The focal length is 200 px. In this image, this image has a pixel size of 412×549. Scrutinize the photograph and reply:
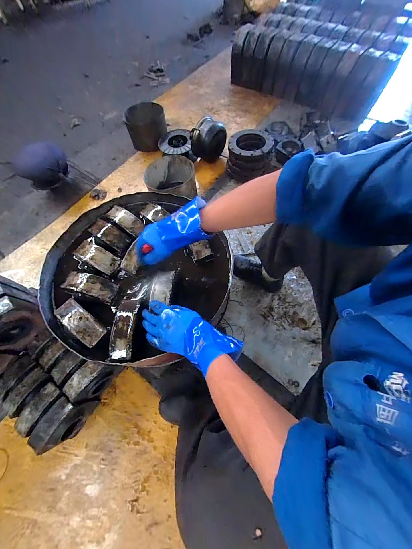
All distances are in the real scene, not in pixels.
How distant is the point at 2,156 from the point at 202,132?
1.657m

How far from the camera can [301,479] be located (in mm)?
179

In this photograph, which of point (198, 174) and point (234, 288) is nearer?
point (234, 288)

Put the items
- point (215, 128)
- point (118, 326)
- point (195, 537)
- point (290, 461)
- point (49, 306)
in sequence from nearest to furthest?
1. point (290, 461)
2. point (195, 537)
3. point (118, 326)
4. point (49, 306)
5. point (215, 128)

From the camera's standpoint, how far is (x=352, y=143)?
1262 mm

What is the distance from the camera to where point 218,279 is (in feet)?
2.416

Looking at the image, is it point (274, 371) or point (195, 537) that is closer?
point (195, 537)

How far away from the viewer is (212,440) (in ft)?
1.211

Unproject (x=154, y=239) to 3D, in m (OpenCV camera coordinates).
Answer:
(-0.117, -0.079, 0.446)

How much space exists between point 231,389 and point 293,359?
64.9 cm

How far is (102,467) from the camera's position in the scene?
736mm

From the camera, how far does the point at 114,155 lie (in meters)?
1.574

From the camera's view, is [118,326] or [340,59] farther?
[340,59]

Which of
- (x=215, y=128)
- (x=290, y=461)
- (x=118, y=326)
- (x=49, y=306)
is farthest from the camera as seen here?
(x=215, y=128)

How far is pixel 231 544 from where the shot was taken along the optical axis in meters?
0.265

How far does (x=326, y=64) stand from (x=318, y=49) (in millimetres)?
345

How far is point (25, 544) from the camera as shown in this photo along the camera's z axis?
65.0cm

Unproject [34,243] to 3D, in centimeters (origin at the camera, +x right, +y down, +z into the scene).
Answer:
(-100.3, -18.3, 115.6)

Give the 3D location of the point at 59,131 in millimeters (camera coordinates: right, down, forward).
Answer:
(-1298, -1272, 1757)

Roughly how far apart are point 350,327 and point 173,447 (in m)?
0.808

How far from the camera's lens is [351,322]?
11.35 inches

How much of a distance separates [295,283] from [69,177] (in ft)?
5.320

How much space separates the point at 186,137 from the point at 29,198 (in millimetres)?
1141
